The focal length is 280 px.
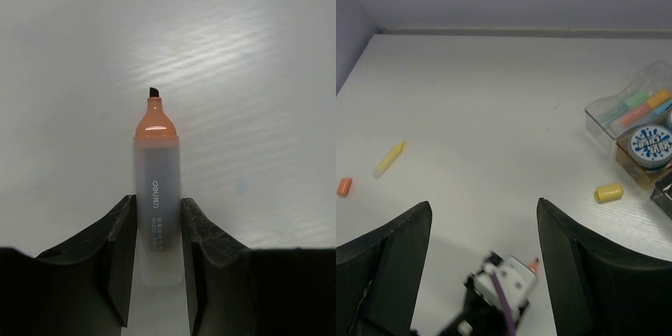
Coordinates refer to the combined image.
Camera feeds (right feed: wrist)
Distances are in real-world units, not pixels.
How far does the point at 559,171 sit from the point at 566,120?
10.7 cm

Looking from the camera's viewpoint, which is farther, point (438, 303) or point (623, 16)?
point (623, 16)

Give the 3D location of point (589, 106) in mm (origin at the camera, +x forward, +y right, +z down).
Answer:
(543, 166, -120)

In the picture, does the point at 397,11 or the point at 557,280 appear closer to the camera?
the point at 557,280

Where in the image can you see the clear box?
(602, 118)

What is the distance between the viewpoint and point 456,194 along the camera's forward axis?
0.552 meters

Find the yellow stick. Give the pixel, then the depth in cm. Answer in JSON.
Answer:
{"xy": [388, 158], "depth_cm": 62.8}

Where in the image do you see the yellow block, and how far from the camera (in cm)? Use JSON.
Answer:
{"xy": [609, 192], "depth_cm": 45.6}

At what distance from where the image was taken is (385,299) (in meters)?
0.086

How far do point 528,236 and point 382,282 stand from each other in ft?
1.359

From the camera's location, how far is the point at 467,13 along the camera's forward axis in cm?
70.8

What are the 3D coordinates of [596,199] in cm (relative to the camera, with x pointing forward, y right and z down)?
(47.4, 15.7, 5.3)

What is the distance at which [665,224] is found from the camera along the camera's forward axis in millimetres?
432

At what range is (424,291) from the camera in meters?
0.492

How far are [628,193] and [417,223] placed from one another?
421 millimetres

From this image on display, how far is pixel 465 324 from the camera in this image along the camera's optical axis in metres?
0.321

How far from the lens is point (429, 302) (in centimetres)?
48.2

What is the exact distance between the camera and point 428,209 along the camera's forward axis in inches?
5.64

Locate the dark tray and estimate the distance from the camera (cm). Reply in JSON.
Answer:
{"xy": [668, 202], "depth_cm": 40.2}

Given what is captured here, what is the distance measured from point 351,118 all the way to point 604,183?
0.653 metres
